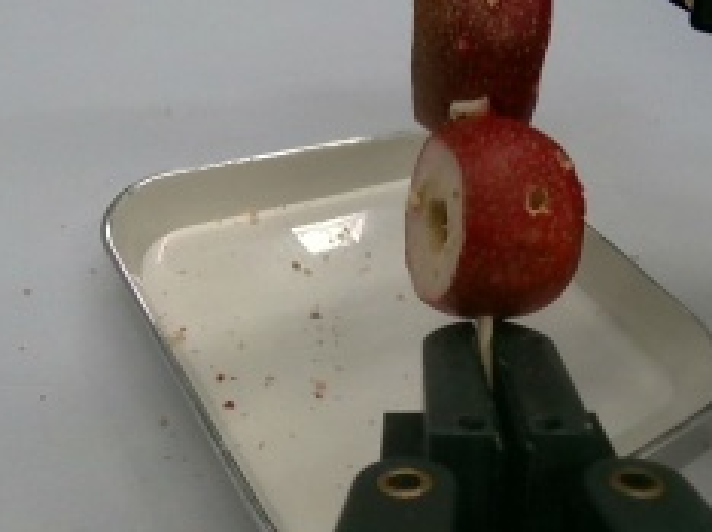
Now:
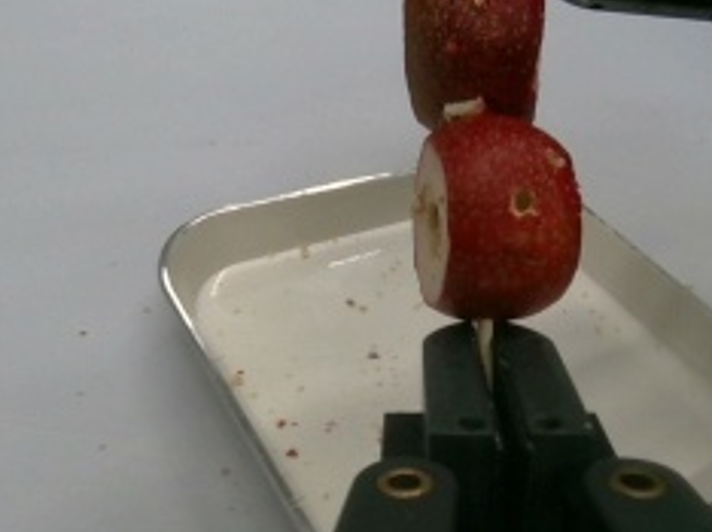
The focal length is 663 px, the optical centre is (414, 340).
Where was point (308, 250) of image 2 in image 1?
[257, 216]
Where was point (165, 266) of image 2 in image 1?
[109, 227]
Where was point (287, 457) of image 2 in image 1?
[224, 409]
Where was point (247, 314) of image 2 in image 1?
[193, 275]
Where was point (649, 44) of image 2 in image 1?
[611, 28]
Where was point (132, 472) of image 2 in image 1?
[70, 422]
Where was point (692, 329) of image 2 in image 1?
[630, 295]
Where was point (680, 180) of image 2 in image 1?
[632, 158]
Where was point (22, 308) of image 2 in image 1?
out of view
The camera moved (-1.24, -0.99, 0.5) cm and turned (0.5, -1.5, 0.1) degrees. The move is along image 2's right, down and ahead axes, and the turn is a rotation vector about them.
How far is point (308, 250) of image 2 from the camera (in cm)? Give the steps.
Match in image 1: (257, 216)
Lens distortion: small
With the camera's turn undone = (257, 216) rotated by (-0.5, 1.5, -0.1) degrees = (275, 223)
Parallax in x = 275 - 308 = -33 px
Pixels from centre = 275 - 414 = -139 px
Depth = (focal length · move right - pixels from centre · move ahead) / parallax = (663 · (-1.24) - (-139) · 0.5) / (-33) = (-822.12 - (-69.5)) / (-33) = -752.62 / (-33) = 22.8 cm
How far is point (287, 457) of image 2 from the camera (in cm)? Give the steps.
Match in image 1: (224, 409)
Lens distortion: small
With the camera's turn undone = (224, 409) rotated by (-0.5, 1.5, -0.1) degrees = (243, 415)
Parallax in x = 243 - 287 = -44 px
Pixels from centre = 243 - 414 = -171 px
Depth = (focal length · move right - pixels from centre · move ahead) / parallax = (663 · (-1.24) - (-171) · 0.5) / (-44) = (-822.12 - (-85.5)) / (-44) = -736.62 / (-44) = 16.7 cm
